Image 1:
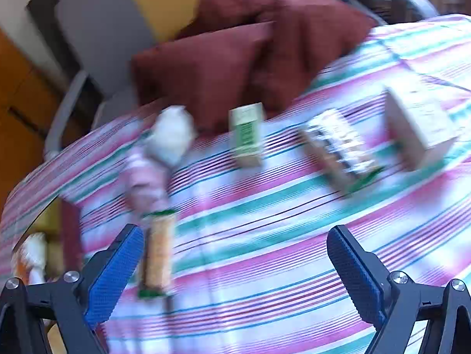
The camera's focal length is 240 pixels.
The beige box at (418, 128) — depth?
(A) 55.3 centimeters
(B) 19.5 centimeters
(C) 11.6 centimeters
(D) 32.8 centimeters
(B) 19.5 centimeters
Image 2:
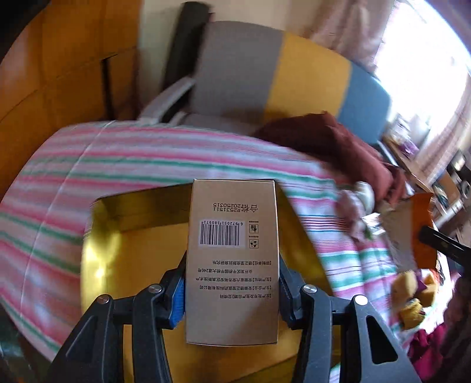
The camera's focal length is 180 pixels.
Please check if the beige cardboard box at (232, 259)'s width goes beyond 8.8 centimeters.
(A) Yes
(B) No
(B) No
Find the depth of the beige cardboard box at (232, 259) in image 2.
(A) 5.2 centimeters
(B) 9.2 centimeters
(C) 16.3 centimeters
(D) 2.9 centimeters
(B) 9.2 centimeters
